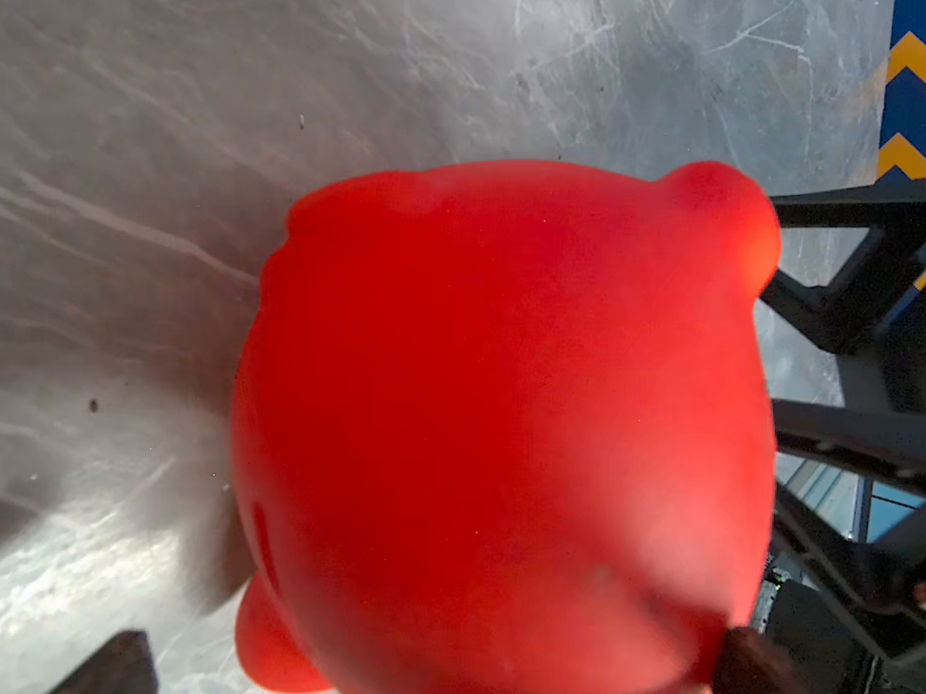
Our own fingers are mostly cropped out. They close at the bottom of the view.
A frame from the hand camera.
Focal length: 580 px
<question>How far does the gripped red piggy bank at <504, 425> sit from the gripper fingertips?</question>
<answer>The gripped red piggy bank at <504, 425> is 43mm away.</answer>
